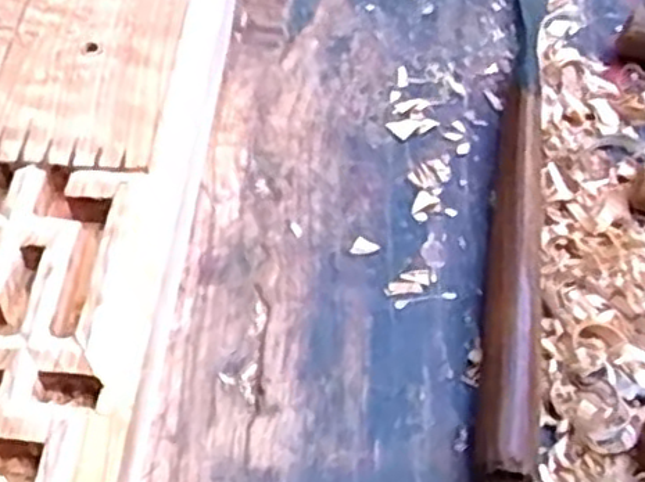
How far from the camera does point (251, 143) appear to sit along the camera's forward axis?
0.32 metres

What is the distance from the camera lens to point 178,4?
1.050 feet

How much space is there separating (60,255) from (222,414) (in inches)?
2.65

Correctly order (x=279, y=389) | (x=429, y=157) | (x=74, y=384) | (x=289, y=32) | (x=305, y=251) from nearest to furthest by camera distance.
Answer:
(x=74, y=384), (x=279, y=389), (x=305, y=251), (x=429, y=157), (x=289, y=32)

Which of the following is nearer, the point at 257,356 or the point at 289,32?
the point at 257,356

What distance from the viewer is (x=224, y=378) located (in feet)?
0.85

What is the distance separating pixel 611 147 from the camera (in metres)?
0.33

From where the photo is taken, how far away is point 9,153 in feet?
0.91

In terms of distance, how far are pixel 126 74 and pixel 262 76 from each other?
0.06 metres

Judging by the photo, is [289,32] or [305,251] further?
[289,32]

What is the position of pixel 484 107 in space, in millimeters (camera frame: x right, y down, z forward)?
(62, -51, 337)

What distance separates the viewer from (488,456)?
234 mm

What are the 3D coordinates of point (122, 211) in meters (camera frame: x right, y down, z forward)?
(-0.061, -0.009, 0.261)

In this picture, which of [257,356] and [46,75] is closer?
[257,356]

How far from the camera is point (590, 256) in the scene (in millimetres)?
291

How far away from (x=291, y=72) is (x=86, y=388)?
0.532 ft

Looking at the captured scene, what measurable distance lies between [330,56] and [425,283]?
114mm

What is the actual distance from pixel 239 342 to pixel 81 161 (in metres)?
0.08

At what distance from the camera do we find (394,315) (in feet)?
0.91

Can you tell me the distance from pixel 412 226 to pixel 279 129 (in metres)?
0.07

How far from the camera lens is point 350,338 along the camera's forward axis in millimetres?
271

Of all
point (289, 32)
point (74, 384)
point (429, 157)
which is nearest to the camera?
point (74, 384)

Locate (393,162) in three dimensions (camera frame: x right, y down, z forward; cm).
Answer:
(2.6, -2.8, 31.9)
